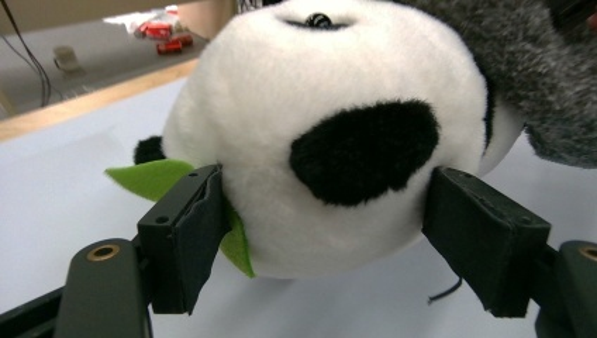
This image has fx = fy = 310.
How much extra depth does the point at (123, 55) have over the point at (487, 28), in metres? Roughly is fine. 1.5
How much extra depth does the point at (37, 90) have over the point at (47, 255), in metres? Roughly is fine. 1.1
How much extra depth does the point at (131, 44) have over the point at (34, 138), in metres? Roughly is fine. 1.5
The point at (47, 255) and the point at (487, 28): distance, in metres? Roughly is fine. 0.3
